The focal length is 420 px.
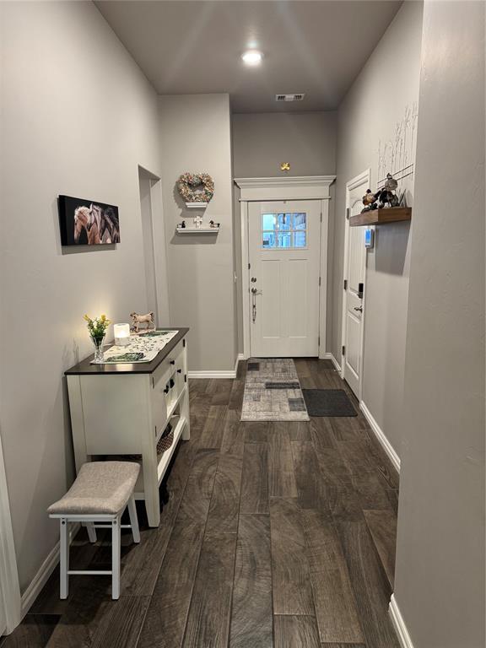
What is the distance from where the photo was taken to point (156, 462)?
2.20m

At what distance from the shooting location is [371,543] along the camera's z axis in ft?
6.87

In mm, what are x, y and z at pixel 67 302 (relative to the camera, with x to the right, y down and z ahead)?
(-901, -110, 2156)

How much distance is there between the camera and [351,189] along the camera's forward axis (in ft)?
13.5

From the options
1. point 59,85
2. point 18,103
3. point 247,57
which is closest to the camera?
point 18,103

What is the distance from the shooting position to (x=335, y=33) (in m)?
2.95

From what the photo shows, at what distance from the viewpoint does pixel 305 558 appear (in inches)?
79.1

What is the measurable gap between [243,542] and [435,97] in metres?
2.06

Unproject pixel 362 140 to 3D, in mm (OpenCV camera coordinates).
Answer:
(1036, -1592, 3652)

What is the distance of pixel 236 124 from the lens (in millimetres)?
4883

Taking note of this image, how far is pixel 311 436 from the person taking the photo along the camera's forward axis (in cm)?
327

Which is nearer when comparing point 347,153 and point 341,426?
point 341,426

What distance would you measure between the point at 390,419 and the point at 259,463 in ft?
3.16

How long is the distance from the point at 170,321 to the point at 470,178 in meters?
3.81

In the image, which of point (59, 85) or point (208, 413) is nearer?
point (59, 85)

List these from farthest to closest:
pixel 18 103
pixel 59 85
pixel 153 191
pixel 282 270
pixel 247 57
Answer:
pixel 282 270 > pixel 153 191 > pixel 247 57 > pixel 59 85 > pixel 18 103

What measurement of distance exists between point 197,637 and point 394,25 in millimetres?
3543

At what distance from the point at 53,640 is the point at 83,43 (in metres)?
2.90

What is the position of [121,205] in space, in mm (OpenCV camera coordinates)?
(-868, -843, 2996)

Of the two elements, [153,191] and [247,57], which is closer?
[247,57]

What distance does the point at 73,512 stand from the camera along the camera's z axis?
170 centimetres

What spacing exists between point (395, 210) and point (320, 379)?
2439 millimetres

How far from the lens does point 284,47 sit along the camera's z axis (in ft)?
10.4
